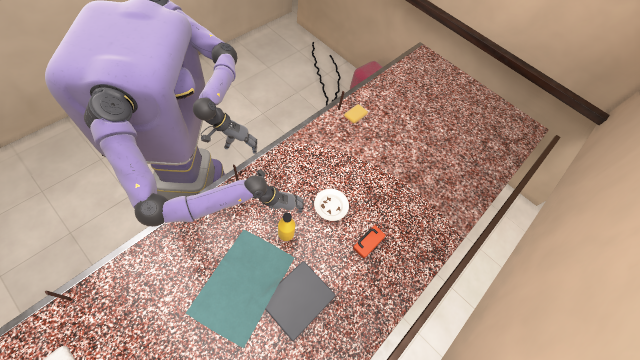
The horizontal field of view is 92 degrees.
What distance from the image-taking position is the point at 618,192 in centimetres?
101.2

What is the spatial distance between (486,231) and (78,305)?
1.600 metres

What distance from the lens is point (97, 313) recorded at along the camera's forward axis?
1.053 m

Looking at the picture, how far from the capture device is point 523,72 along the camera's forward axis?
6.295ft

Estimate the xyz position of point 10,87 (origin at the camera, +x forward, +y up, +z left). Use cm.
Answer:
(204.5, 60.7, 203.0)

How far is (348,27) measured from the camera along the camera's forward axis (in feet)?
9.462

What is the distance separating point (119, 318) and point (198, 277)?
27.2cm

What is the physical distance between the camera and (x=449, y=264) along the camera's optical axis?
2.228 metres

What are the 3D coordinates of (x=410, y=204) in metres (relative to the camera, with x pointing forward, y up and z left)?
(1.405, -0.110, -0.408)

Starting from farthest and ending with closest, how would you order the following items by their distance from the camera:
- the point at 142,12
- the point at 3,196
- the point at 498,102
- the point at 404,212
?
the point at 3,196
the point at 498,102
the point at 404,212
the point at 142,12

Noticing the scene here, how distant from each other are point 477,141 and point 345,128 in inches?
27.74

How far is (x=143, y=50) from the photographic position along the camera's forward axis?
95.6cm

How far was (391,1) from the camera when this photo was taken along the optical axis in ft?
7.957

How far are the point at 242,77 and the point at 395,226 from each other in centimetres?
217.3

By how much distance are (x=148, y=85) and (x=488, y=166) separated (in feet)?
4.963

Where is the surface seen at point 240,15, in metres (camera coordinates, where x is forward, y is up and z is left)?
(2.978, 1.571, 0.759)

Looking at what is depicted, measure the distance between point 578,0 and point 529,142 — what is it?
0.789 meters

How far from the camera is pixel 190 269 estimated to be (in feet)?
3.796

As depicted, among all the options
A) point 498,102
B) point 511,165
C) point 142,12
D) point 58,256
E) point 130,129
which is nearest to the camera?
point 130,129

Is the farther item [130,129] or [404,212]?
[404,212]

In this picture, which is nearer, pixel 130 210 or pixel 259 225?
pixel 259 225

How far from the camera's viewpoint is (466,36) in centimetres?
203.7

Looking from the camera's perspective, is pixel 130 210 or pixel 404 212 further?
pixel 130 210
